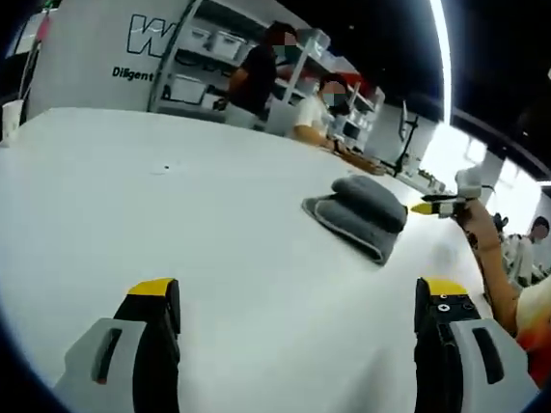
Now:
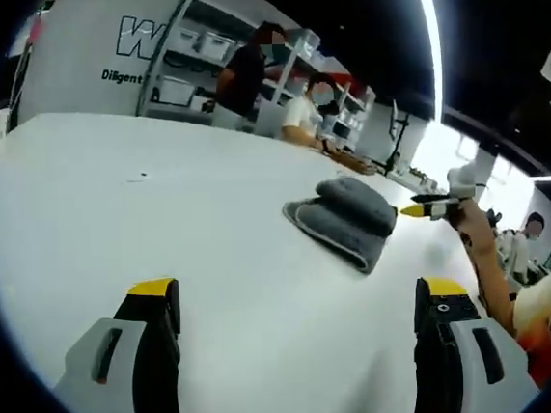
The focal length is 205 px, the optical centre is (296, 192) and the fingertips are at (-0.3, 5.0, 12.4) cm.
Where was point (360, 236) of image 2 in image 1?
[374, 231]
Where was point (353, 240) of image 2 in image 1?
[368, 234]
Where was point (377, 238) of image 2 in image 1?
[389, 234]
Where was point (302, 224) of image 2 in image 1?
[321, 218]
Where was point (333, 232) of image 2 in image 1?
[350, 226]
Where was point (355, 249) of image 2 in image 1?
[371, 242]
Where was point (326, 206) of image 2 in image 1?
[341, 202]
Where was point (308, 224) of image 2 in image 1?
[327, 218]
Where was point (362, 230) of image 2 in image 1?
[376, 225]
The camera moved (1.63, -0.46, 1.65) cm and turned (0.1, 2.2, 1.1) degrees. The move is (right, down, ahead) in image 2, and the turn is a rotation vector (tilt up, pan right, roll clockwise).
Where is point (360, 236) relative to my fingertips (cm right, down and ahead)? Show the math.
Same point in image 1: (374, 231)
Lens distortion: small
With the camera's turn undone = (374, 231) rotated by (-0.1, -2.2, -1.1) degrees = (366, 229)
Disparity in y = 229 - 236 = -7 px, too small to triangulate
Depth by eye: about 29.6 cm
Right of the camera: about 9.8 cm
Down from the camera: about 6.8 cm
Offset = (right, down, depth) - fingertips = (9.8, 6.8, 29.6) - (-0.3, 5.0, 12.4) = (10.1, 1.8, 17.2) cm
Between the fingers? no
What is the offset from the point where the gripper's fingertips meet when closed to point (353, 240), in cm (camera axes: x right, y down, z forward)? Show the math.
Same point in image 1: (368, 234)
Lens distortion: small
With the camera's turn undone = (368, 234) rotated by (-0.1, -2.2, -1.1) degrees = (360, 233)
Disparity in x = 360 - 353 = 7 px, too small to triangulate
Depth by eye: about 27.8 cm
Right of the camera: about 8.1 cm
Down from the camera: about 6.8 cm
Offset = (right, down, depth) - fingertips = (8.1, 6.8, 27.8) - (-0.3, 5.0, 12.4) = (8.4, 1.8, 15.4) cm
Between the fingers? no
